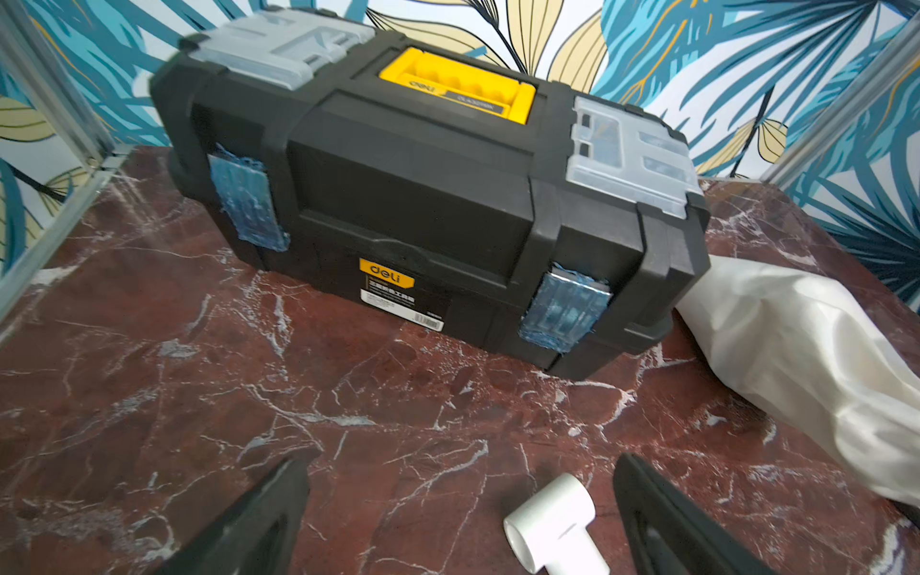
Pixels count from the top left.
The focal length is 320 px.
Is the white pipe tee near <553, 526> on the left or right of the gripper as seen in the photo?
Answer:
right
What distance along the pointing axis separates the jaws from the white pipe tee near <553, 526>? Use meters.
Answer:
roughly 0.07 meters
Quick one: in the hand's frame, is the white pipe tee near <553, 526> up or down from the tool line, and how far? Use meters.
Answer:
down 0.15 meters
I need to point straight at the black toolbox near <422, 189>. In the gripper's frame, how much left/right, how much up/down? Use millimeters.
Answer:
left 24 millimeters, up 47 millimeters
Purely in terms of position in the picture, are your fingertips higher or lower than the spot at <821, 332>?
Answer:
lower
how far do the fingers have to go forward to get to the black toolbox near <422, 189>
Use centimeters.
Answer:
roughly 15 centimeters
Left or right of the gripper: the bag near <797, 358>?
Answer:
right
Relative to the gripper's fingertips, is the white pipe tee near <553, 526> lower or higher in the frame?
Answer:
lower
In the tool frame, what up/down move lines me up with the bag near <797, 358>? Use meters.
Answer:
down 0.08 meters
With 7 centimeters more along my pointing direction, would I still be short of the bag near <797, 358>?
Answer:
yes
